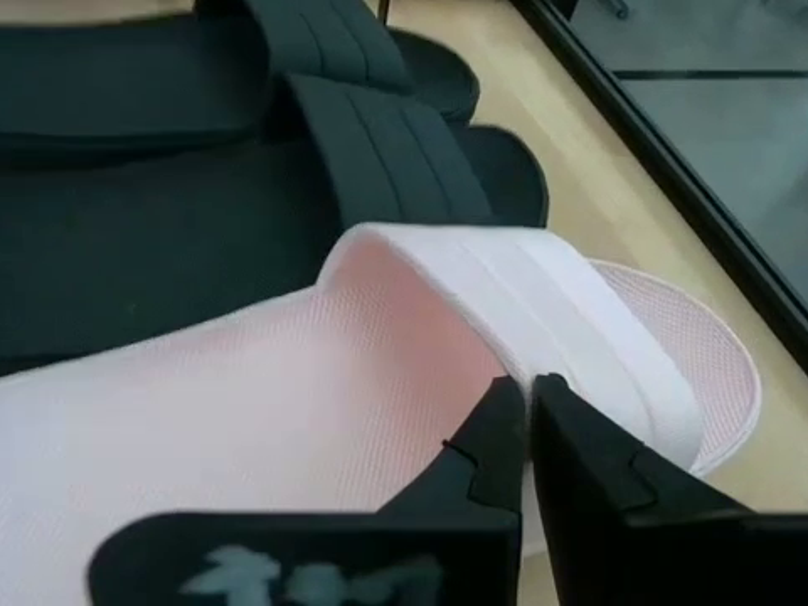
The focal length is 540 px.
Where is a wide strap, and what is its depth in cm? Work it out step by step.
Position in the image: (509, 275)
Endpoints: (372, 226), (695, 398)
Size in pixels = √((695 - 372)² + (398 - 226)²) = 366 px
Actual size ≈ 10.0 cm
Distance from the camera = focal length × actual size / size in pixels = 540 × 10.0 / 366 = 14.8 cm
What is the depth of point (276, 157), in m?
0.220
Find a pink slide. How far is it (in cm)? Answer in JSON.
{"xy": [285, 409], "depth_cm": 15.7}
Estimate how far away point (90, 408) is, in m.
0.147
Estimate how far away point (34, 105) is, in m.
0.205
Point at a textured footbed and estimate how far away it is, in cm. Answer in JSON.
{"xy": [90, 260], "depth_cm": 17.9}
